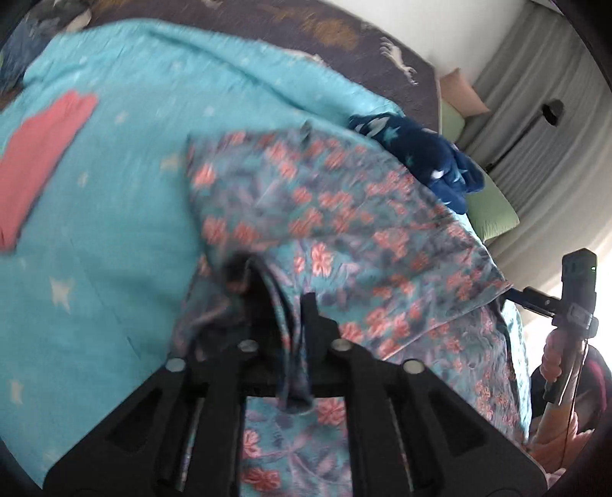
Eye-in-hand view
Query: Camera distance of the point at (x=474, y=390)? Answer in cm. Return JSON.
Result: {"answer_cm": 14.1}
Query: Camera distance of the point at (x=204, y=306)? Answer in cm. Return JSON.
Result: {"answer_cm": 10.9}
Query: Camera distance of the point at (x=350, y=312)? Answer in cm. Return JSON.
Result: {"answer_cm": 14.7}
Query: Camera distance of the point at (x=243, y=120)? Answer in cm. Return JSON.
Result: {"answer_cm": 26.2}
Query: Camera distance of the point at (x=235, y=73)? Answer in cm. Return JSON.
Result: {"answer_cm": 48.3}
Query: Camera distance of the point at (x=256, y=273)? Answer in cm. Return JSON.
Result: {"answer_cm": 11.5}
